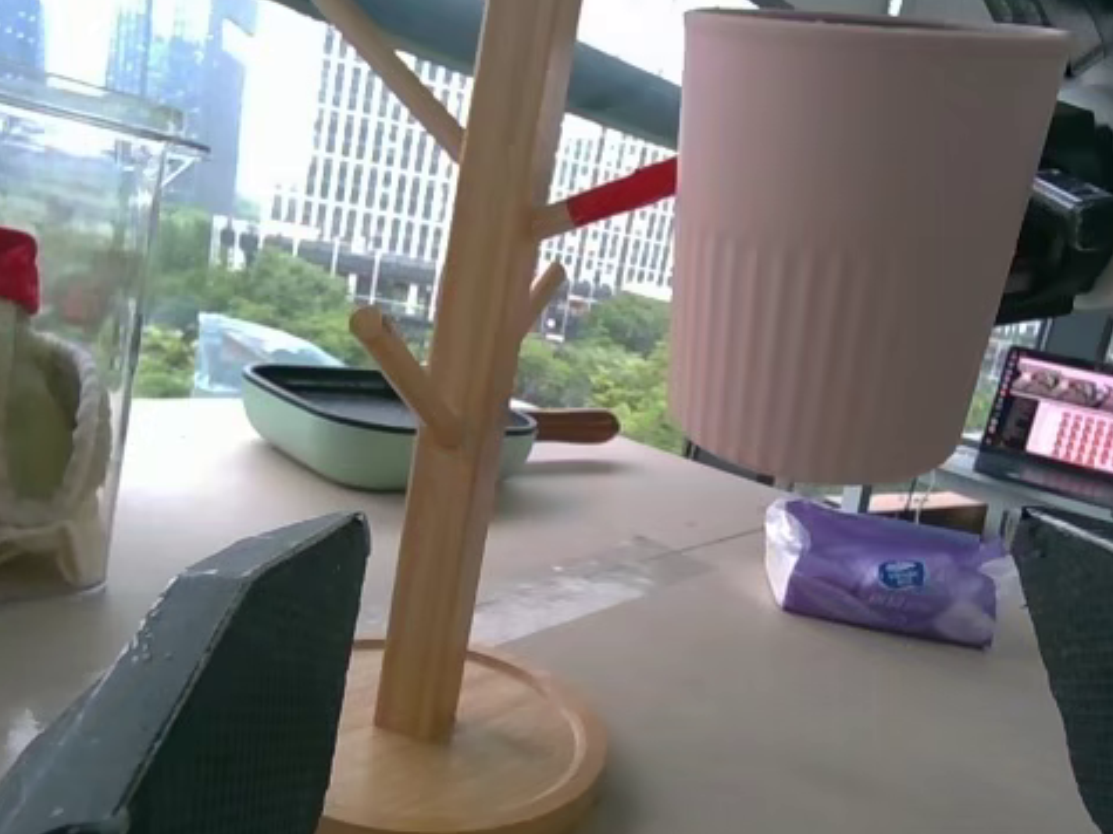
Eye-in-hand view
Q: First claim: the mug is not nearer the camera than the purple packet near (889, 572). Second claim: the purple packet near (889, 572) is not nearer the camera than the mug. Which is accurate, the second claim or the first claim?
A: the second claim
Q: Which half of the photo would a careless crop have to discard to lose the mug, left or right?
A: right
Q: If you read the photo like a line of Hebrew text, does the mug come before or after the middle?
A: before
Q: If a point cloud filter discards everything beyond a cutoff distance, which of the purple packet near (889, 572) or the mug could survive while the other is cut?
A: the mug
